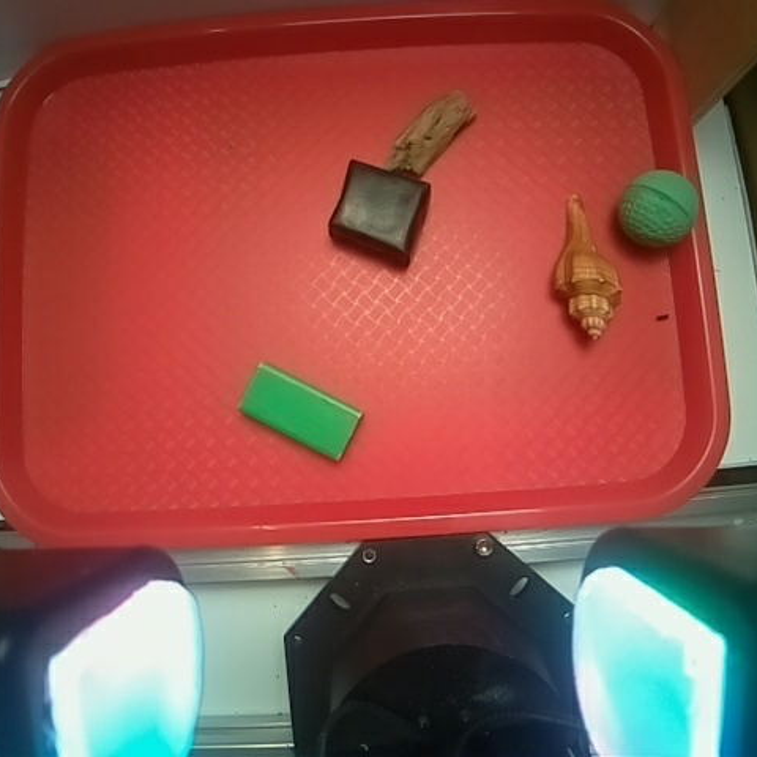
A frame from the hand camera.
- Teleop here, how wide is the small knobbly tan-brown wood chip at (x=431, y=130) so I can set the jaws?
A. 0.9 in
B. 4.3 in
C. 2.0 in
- A
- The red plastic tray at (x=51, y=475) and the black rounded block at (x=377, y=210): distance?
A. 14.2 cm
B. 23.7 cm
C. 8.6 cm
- B
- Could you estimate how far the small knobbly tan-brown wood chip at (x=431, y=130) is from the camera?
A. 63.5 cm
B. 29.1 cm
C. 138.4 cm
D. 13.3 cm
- B
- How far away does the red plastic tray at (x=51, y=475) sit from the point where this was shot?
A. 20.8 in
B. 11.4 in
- B
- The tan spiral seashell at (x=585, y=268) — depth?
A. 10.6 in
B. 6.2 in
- A
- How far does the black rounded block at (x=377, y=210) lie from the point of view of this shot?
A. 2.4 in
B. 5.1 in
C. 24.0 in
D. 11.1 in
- D
